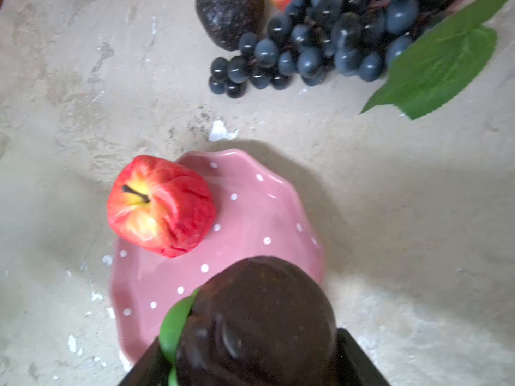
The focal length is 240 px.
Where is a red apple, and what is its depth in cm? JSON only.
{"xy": [161, 205], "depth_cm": 15.4}
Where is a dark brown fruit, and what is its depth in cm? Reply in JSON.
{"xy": [262, 323], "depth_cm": 7.2}
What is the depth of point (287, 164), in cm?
20.4
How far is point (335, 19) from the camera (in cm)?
15.1
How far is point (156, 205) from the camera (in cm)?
15.4
